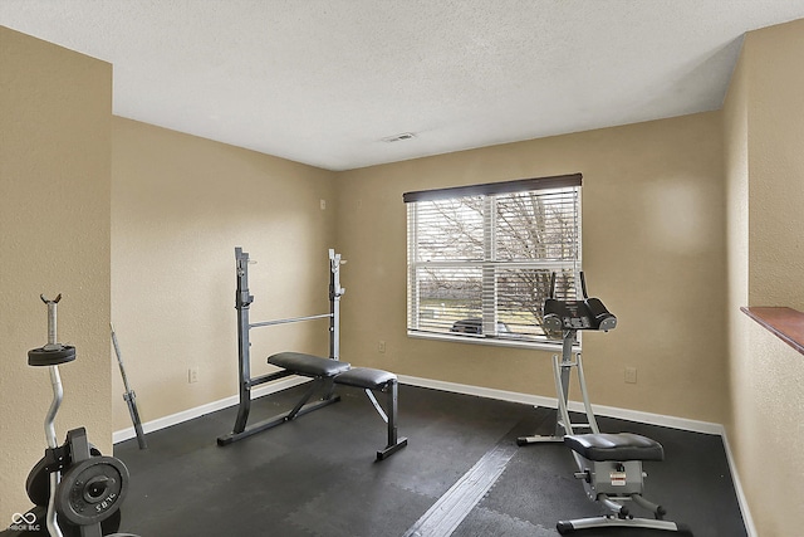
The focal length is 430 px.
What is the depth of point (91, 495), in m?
1.53
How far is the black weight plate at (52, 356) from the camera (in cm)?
149.9
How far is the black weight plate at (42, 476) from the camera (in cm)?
159.2
